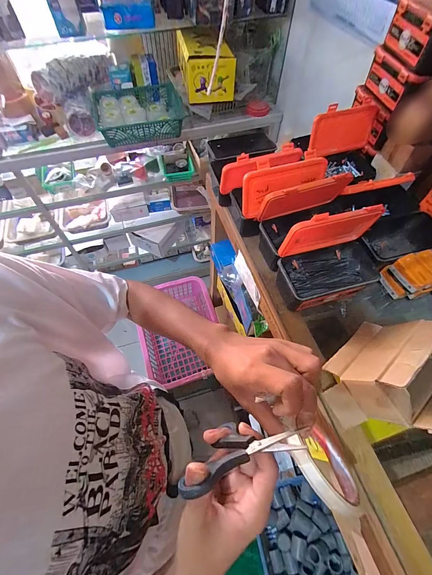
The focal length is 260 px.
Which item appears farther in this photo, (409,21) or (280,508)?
(280,508)

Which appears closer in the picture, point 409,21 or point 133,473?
point 133,473

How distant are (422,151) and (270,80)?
81.3 cm

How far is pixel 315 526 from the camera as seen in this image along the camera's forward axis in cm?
64.1

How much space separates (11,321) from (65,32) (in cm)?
90.3

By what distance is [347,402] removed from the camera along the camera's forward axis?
0.35 meters

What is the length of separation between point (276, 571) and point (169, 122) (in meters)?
1.24

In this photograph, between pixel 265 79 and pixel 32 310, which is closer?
pixel 32 310

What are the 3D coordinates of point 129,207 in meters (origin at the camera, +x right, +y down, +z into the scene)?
(-0.427, -0.395, 1.258)

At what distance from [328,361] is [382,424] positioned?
0.23m

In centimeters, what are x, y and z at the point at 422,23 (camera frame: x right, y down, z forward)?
(32.1, -41.2, 39.8)

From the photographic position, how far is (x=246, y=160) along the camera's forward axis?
41.8 cm

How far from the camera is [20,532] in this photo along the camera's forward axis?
0.18 meters

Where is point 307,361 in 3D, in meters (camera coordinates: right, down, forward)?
(0.085, 0.068, 0.247)

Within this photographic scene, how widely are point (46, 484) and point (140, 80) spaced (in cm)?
117.1

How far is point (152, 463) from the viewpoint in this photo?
0.39 m

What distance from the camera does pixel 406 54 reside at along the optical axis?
0.43m

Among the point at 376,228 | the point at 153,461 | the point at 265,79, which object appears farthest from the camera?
the point at 265,79

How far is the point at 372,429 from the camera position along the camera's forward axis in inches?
19.69

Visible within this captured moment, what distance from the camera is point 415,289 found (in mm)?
406

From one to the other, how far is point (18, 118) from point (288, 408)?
115.4 cm

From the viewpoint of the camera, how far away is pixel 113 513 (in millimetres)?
275

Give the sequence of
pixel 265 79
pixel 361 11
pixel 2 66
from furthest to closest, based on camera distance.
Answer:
pixel 265 79 → pixel 2 66 → pixel 361 11
